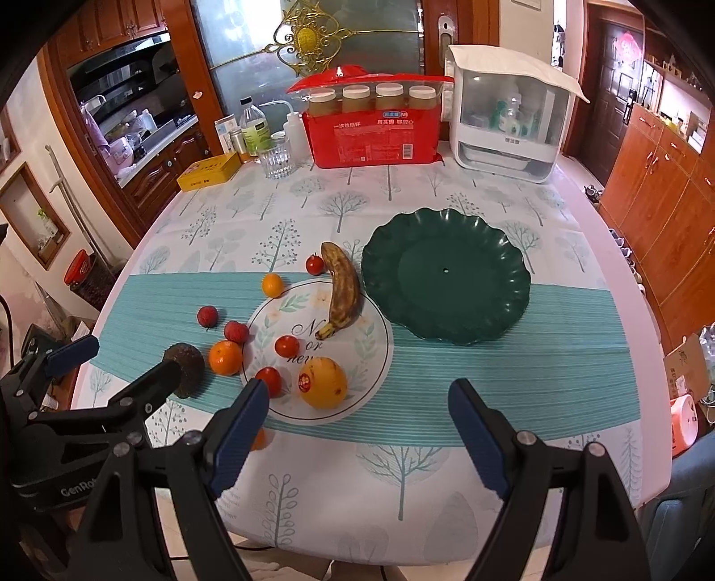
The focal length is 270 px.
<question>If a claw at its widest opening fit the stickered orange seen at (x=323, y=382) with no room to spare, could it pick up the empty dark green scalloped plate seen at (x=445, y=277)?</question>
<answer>no</answer>
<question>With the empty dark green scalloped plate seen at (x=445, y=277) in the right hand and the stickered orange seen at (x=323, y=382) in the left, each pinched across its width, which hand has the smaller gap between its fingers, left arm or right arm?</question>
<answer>left arm</answer>
